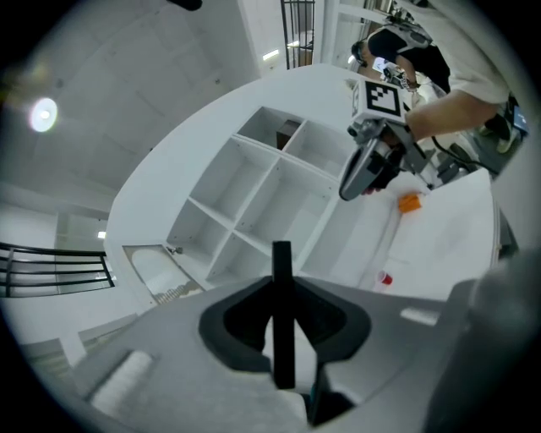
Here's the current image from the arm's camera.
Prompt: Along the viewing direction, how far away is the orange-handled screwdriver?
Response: I can't spot any orange-handled screwdriver.

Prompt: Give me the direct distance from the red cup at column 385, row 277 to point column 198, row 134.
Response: About 188.3 centimeters apart.

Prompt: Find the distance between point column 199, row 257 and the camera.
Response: 68.6 centimeters.

